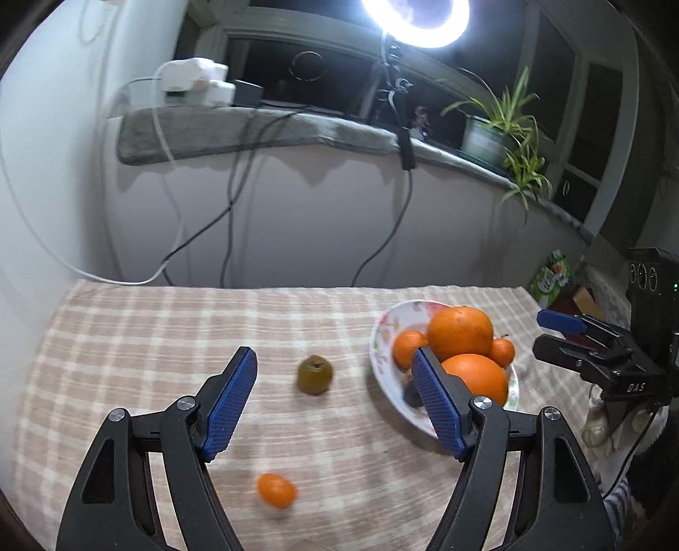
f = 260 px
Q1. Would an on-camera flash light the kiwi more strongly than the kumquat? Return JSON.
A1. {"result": "no"}

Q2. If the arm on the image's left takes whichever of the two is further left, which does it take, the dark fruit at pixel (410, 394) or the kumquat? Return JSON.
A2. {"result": "the kumquat"}

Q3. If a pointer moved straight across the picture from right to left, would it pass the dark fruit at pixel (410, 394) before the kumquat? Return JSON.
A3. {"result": "yes"}

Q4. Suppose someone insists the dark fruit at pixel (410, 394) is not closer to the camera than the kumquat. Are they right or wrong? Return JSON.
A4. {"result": "right"}

